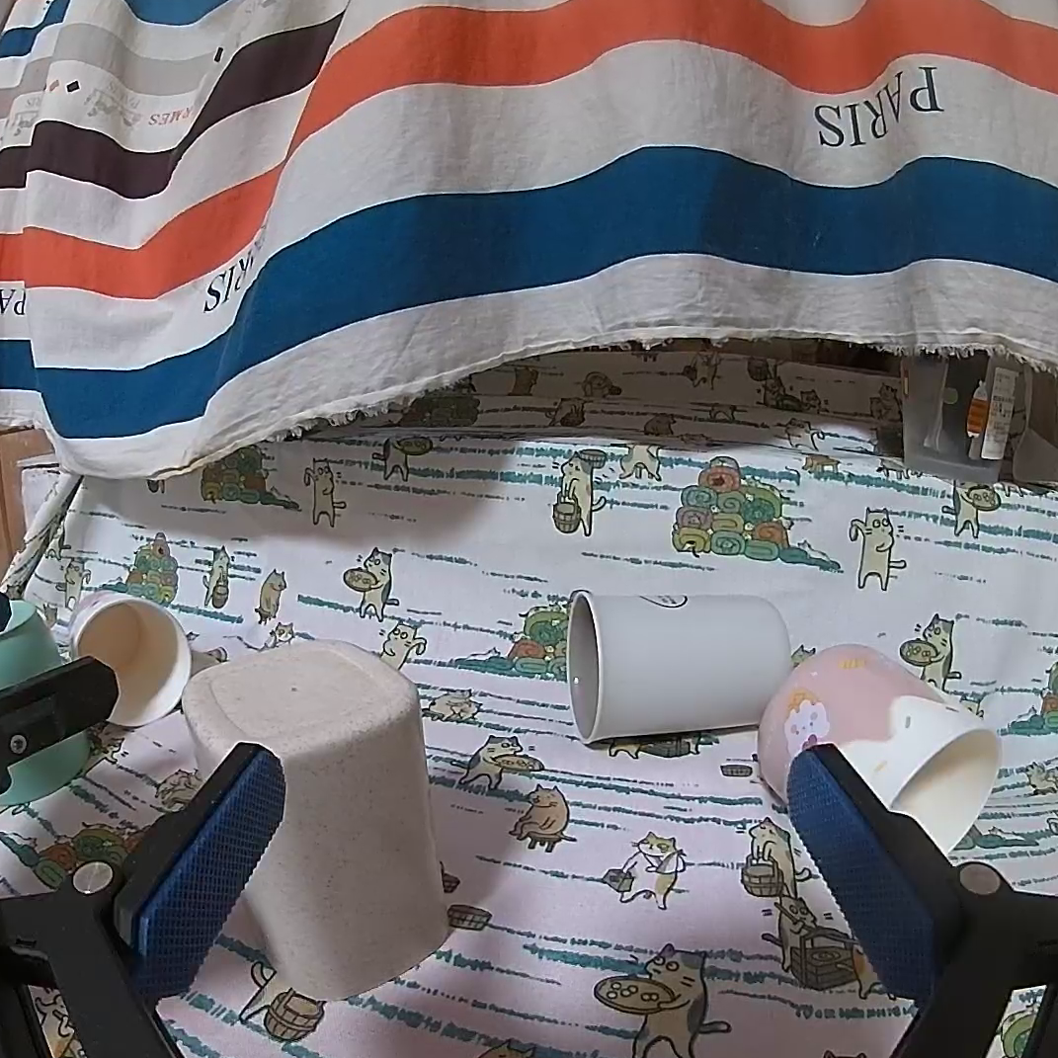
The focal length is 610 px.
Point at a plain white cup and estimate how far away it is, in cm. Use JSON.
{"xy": [649, 665], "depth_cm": 28.6}
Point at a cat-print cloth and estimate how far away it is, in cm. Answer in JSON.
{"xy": [649, 1000], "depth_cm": 16.0}
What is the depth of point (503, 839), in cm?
24.3
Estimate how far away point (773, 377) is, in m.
0.470
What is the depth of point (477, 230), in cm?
30.7
